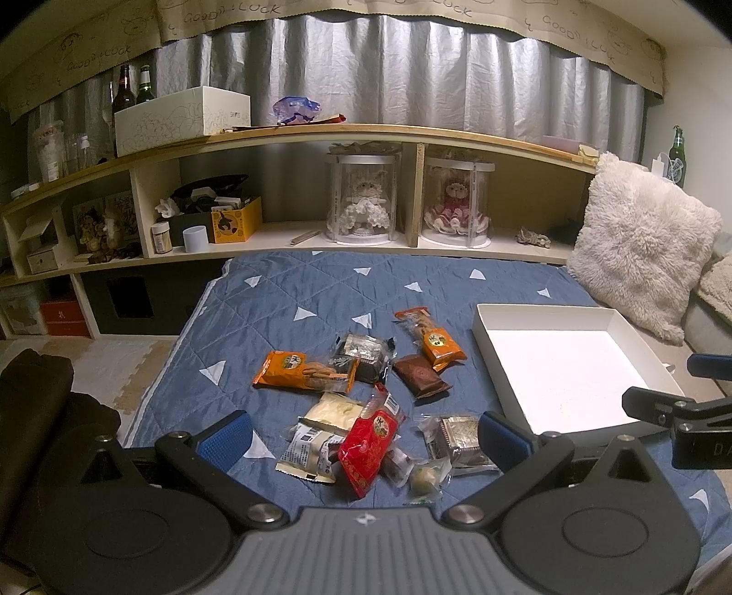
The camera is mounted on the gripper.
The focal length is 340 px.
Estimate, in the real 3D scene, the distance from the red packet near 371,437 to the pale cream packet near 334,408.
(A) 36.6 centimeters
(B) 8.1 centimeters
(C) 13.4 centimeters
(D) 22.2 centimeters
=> B
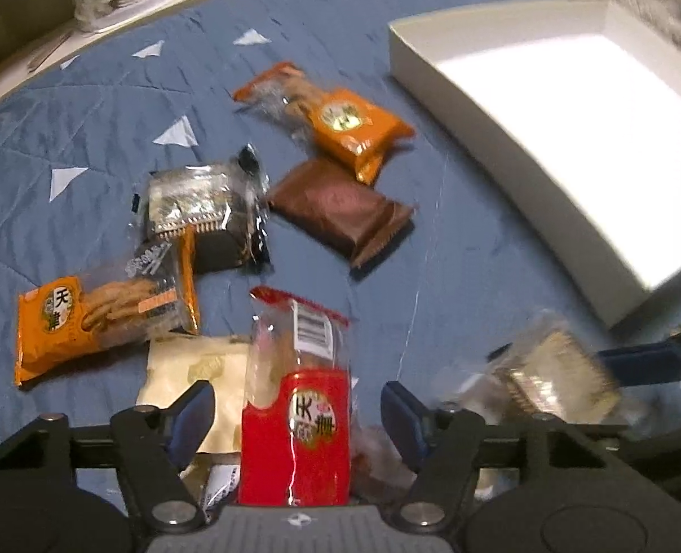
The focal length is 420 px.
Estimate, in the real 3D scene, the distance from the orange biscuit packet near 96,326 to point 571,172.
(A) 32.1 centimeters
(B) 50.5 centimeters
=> A
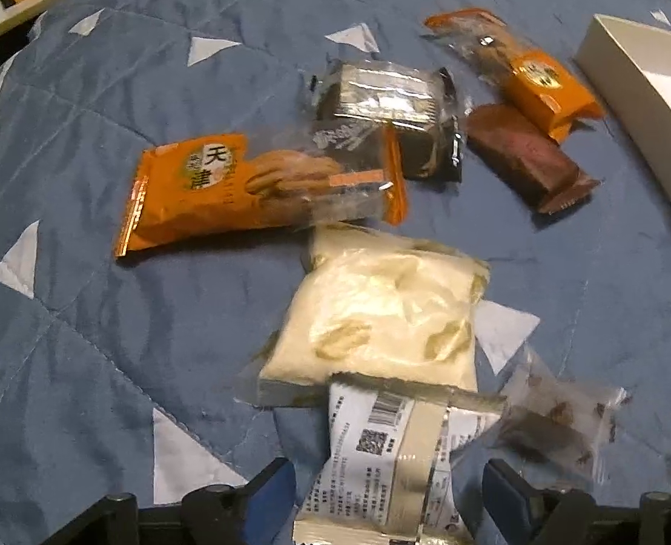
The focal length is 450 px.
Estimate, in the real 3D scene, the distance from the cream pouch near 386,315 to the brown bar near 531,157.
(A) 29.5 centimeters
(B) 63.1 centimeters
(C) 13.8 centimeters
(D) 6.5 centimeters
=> C
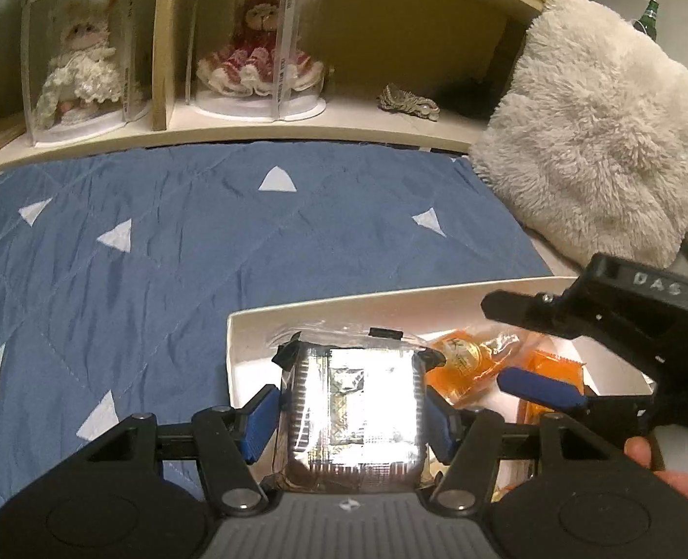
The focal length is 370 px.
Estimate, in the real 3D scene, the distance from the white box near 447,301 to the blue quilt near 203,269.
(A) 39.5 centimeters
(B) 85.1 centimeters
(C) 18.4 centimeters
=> C
